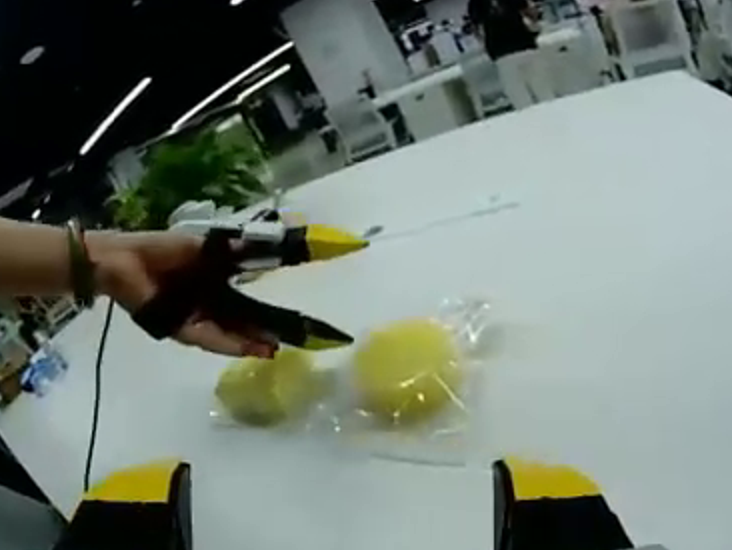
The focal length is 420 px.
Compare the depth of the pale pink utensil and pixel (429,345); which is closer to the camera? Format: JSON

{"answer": null}

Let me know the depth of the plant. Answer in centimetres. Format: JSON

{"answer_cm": 87.7}

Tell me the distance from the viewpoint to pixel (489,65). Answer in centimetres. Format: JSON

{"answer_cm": 276.0}

